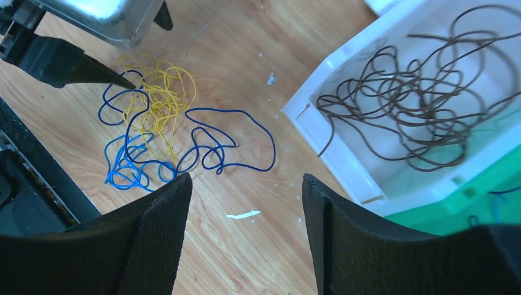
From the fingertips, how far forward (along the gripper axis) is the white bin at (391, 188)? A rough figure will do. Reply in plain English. Measured along the approach axis, the fingertips are short of the white bin at (391, 188) by 3 centimetres.
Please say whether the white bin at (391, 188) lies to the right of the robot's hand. yes
